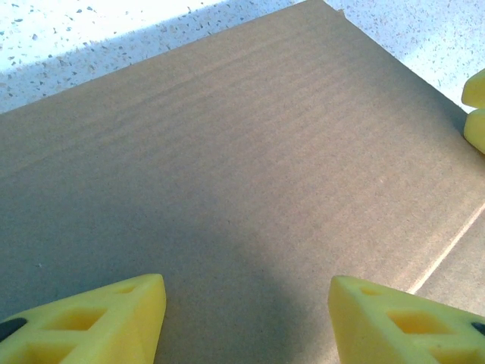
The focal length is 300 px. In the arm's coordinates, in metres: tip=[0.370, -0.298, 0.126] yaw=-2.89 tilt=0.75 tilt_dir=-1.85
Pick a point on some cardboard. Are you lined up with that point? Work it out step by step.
Cardboard: at (268, 158)
Going straight down, the gripper lands at: (234, 284)
Error right in the image ≈ 0.021 m
Error up in the image ≈ 0.049 m
Image right, in the arm's axes = (cos(yaw), sin(yaw)) = (cos(-2.89), sin(-2.89)) = (-0.969, -0.249)
Image up, in the arm's axes = (-sin(yaw), cos(yaw)) = (0.249, -0.969)
Move = error right · image right + error up · image up = 0.021 · (-0.969, -0.249) + 0.049 · (0.249, -0.969) = (-0.008, -0.053) m
Goal = tip + move = (0.370, -0.298) + (-0.008, -0.053) = (0.362, -0.351) m
Distance to move = √((-0.008)² + (-0.053)²) = 0.054 m
Lined up (within 0.02 m)? 0.054 ≥ 0.02, so no
